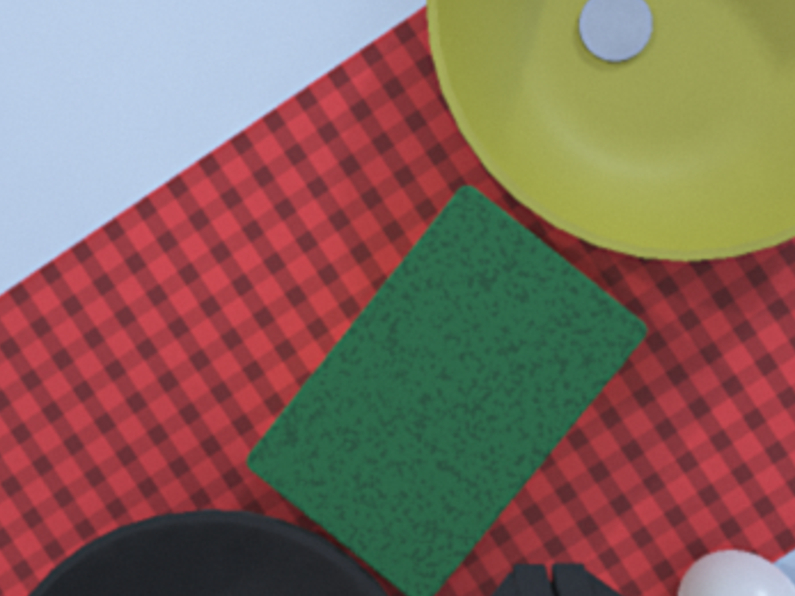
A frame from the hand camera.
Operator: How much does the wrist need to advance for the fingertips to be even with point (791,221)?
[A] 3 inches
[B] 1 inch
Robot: [A] 3 inches
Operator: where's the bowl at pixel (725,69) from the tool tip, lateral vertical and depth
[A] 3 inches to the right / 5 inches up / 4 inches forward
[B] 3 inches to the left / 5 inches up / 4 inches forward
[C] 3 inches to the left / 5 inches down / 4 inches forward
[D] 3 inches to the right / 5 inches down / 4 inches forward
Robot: [A] 3 inches to the right / 5 inches up / 4 inches forward
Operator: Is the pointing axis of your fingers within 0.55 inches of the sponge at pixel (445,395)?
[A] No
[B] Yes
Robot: [A] No
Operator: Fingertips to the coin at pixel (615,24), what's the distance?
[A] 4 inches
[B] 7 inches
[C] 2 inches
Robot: [B] 7 inches
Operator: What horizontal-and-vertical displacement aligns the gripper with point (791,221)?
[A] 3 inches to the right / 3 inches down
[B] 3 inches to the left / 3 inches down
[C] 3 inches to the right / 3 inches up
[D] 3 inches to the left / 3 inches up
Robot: [C] 3 inches to the right / 3 inches up
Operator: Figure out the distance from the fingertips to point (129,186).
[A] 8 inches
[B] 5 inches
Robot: [A] 8 inches
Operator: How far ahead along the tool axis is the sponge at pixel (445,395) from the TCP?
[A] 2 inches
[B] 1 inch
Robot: [A] 2 inches
